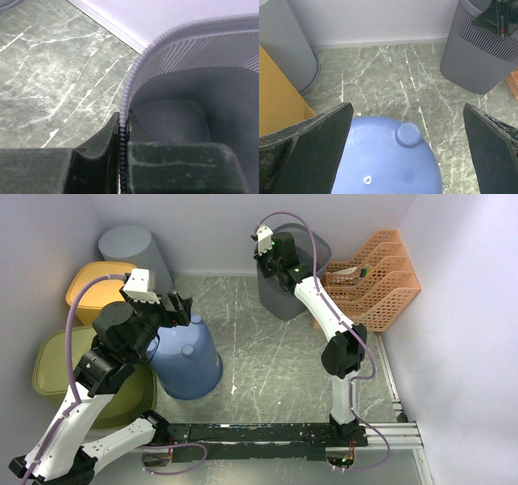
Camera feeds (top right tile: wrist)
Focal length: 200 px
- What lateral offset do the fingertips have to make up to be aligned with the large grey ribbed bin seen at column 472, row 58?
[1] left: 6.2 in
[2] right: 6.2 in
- 2
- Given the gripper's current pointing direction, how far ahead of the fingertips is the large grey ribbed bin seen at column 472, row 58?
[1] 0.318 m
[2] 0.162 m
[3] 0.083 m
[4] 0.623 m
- 1
